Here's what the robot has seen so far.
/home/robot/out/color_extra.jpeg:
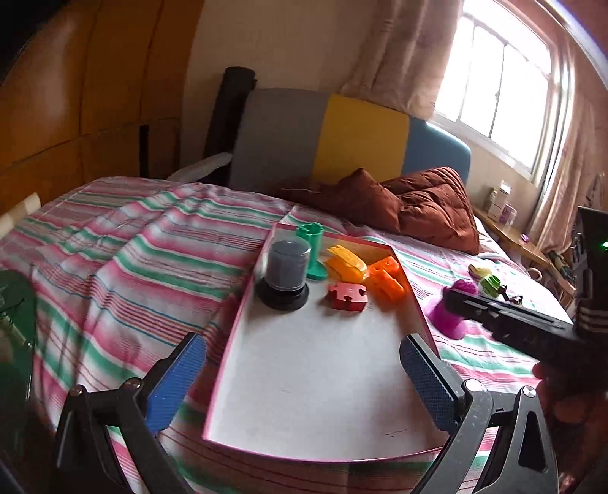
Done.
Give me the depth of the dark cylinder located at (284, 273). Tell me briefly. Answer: Roughly 8.9 inches.
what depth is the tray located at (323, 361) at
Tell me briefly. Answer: The tray located at (323, 361) sits about 7.9 inches away.
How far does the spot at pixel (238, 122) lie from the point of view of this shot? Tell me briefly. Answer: Depth: 36.7 inches.
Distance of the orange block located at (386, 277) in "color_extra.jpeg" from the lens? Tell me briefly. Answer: It's 11.3 inches away.
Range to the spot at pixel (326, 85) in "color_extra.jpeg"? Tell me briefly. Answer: Roughly 37.2 inches from the viewpoint.
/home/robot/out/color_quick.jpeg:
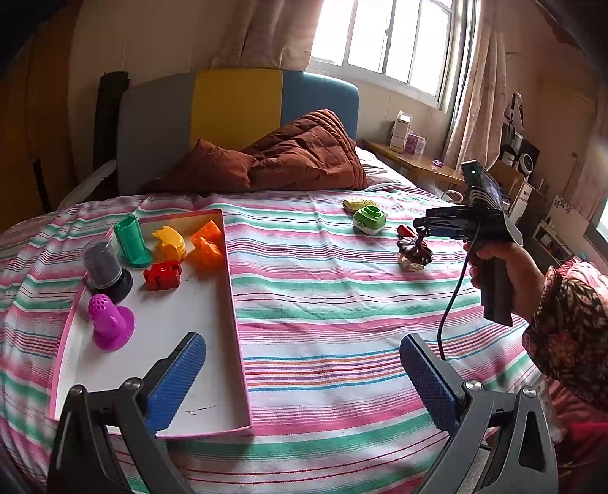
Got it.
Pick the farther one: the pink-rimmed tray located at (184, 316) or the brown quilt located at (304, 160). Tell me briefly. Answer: The brown quilt.
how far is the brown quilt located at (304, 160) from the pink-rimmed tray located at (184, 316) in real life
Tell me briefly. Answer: Best guess: 16.2 inches.
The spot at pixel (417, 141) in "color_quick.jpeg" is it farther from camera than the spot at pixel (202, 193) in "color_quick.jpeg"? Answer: Yes.
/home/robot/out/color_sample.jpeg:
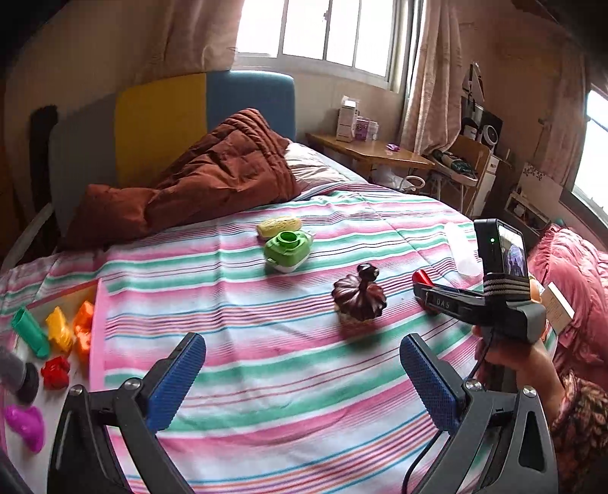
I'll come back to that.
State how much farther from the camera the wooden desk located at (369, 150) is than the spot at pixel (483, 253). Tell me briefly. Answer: It's 30.1 inches farther away.
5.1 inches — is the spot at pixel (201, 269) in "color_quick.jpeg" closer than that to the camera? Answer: No.
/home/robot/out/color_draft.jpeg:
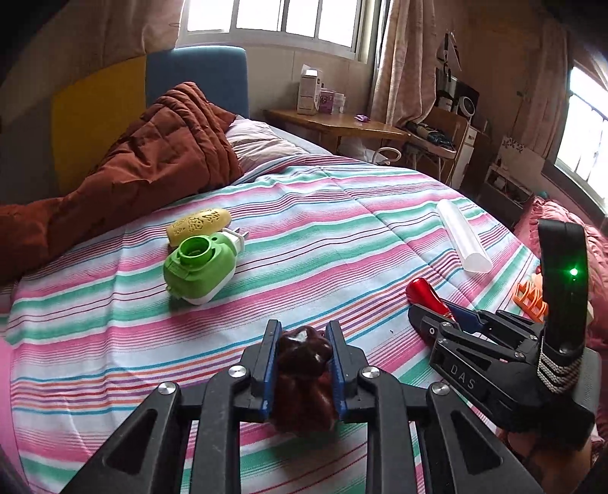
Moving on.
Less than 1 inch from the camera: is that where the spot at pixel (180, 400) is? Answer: No.
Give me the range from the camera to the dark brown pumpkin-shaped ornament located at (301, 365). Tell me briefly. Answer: Roughly 3.5 inches.
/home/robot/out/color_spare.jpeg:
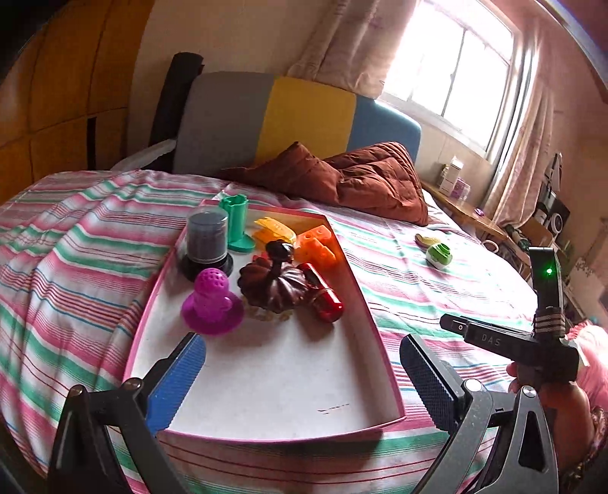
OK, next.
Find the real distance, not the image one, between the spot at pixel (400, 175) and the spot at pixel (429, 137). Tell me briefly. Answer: Somewhere around 37.9 inches.
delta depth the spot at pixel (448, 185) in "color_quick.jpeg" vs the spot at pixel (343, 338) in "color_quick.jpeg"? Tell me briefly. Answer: 31.1 inches.
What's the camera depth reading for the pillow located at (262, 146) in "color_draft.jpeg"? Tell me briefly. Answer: It's 16.8 inches away.
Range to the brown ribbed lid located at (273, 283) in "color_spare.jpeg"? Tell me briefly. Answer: 7.8 inches from the camera.
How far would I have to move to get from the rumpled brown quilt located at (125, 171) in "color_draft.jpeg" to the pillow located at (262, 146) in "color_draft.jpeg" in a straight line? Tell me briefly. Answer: About 10.9 inches.
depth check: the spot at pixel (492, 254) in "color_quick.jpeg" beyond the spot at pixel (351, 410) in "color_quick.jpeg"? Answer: Yes.
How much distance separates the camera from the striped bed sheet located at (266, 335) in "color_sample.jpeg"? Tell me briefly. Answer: Looks like 9.2 inches.
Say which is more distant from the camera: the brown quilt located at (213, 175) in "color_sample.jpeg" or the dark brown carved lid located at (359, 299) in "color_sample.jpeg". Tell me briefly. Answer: The farther one is the brown quilt.
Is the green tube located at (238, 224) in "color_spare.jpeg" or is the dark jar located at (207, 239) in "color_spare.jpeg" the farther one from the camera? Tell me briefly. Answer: Looks like the green tube.
